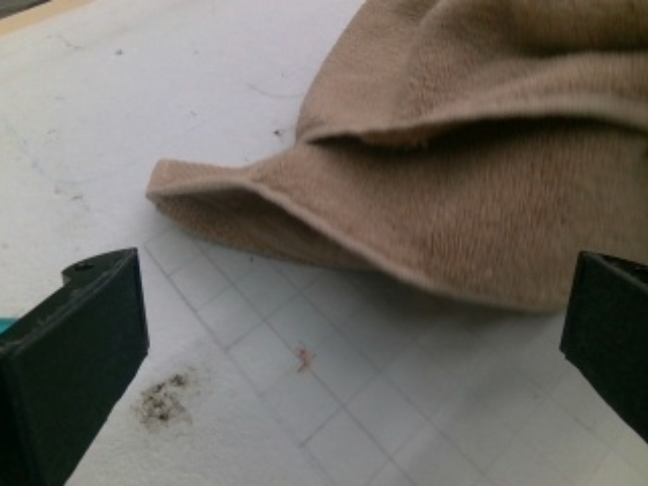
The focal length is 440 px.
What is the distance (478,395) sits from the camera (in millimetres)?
165

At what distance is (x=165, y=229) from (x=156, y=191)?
2.0 centimetres

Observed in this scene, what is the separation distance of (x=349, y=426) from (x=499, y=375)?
0.199ft

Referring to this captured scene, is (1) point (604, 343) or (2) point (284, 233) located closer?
(1) point (604, 343)

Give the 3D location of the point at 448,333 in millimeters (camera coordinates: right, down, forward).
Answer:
(50, 37, 180)

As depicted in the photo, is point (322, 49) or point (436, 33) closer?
point (436, 33)

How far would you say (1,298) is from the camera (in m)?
0.192

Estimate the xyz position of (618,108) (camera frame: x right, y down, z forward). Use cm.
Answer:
(8.5, -3.9, 12.9)

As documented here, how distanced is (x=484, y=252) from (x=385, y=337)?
0.196ft

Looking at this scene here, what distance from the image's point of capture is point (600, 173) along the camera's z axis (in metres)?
0.132

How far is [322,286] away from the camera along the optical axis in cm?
19.3

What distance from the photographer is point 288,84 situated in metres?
0.284

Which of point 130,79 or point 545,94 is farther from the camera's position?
point 130,79

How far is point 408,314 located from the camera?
185 mm

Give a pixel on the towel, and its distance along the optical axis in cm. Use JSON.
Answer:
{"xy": [489, 203], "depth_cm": 13.7}

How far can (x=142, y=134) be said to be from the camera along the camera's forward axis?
257mm

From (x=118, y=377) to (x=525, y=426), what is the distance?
0.140 metres

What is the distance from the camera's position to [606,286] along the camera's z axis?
82mm
